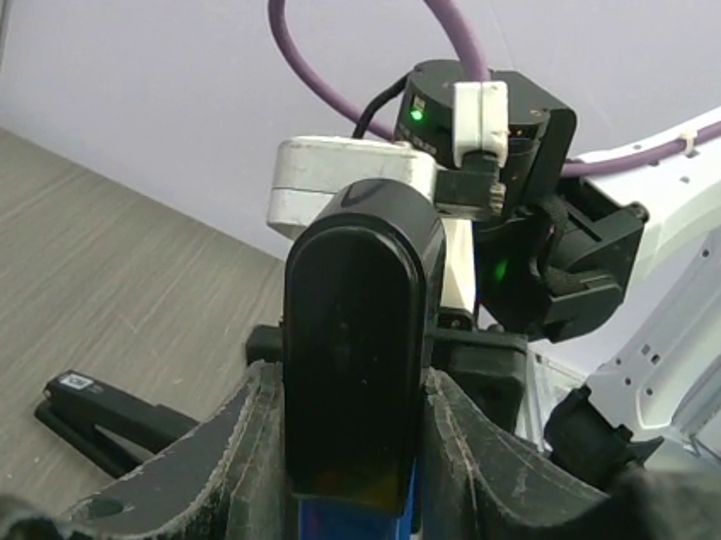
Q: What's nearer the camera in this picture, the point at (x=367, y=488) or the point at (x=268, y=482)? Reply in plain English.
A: The point at (x=268, y=482), it seems.
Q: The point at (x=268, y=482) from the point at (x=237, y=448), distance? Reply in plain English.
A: 10 millimeters or so.
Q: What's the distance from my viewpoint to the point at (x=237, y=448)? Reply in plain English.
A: It's about 94 millimeters away.
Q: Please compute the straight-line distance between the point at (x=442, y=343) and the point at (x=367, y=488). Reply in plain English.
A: Best guess: 74 millimeters.
